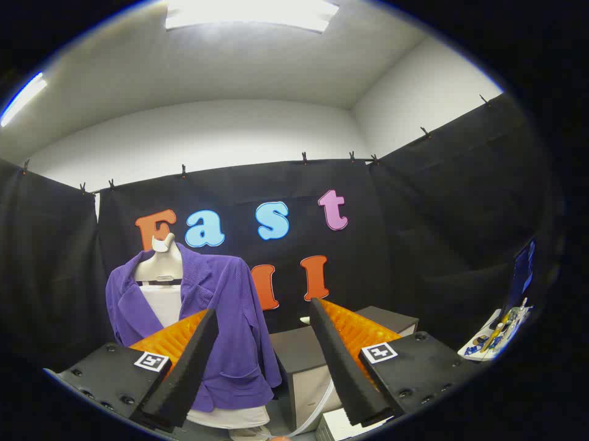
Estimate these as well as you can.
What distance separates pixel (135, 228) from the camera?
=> About 39.8 inches.
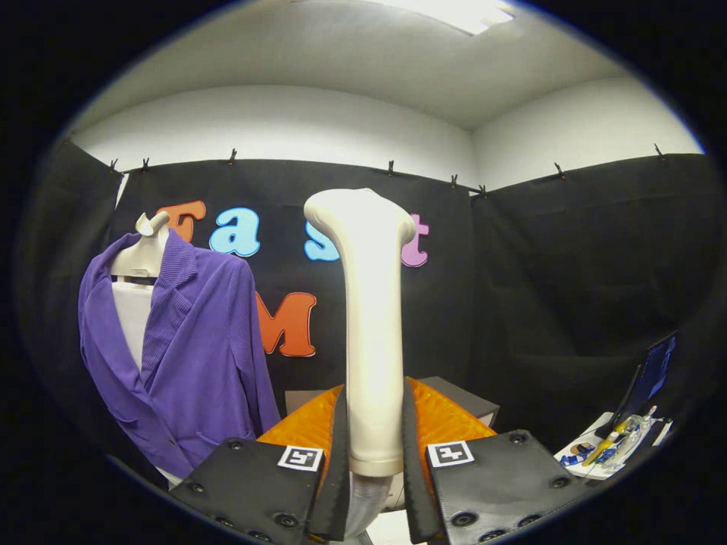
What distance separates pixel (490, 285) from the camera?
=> About 52.3 inches.
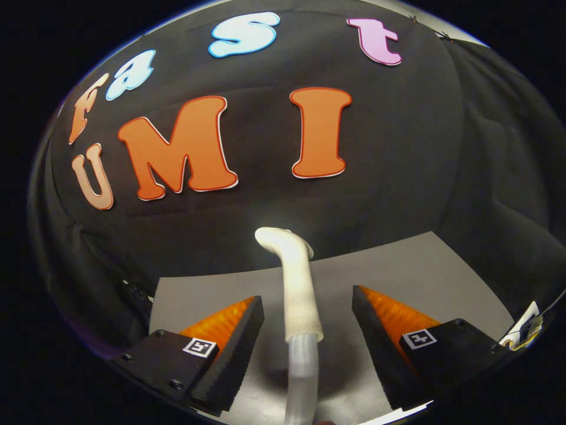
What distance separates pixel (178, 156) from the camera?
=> About 19.5 inches.
